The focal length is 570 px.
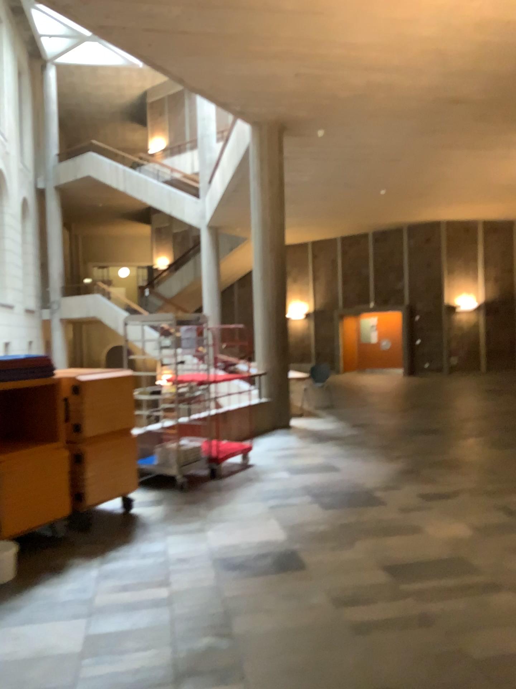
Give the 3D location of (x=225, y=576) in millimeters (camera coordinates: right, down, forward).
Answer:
(-216, 1508, 3664)

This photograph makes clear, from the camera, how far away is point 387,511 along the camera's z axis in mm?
4742

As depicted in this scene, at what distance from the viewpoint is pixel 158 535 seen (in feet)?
14.5

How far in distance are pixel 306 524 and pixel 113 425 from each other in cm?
182

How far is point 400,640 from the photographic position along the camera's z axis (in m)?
2.84

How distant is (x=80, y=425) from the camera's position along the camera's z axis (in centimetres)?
456

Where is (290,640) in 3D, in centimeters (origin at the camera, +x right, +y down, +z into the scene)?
(16, 151, 288)

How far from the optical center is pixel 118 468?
489 centimetres

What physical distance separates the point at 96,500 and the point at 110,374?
105 cm

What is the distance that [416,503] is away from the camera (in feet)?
16.0

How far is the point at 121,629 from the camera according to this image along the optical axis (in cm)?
302

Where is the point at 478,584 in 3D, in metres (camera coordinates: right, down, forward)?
(1.34, 1.47, 3.45)

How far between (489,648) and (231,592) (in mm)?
1459

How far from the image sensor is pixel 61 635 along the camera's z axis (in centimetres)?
298

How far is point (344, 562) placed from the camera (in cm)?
383
